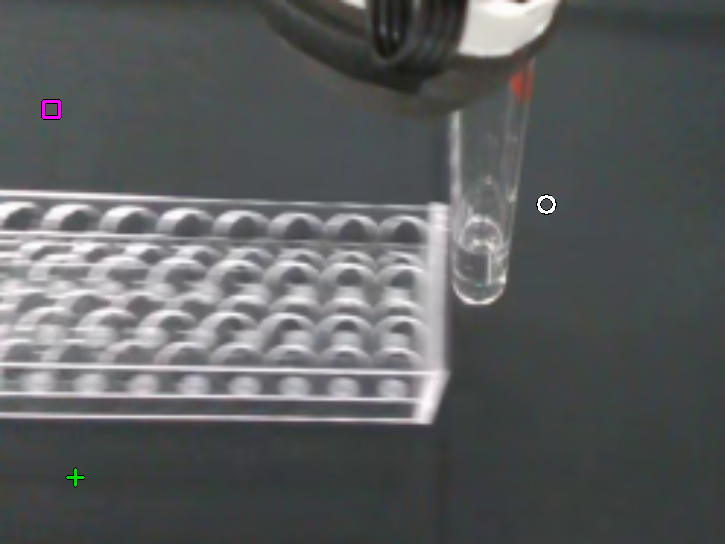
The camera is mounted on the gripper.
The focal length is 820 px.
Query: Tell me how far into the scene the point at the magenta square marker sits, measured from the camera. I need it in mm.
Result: 476
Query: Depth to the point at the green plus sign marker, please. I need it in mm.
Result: 382
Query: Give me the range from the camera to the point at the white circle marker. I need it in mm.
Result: 456
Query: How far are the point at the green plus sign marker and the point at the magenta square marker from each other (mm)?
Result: 214
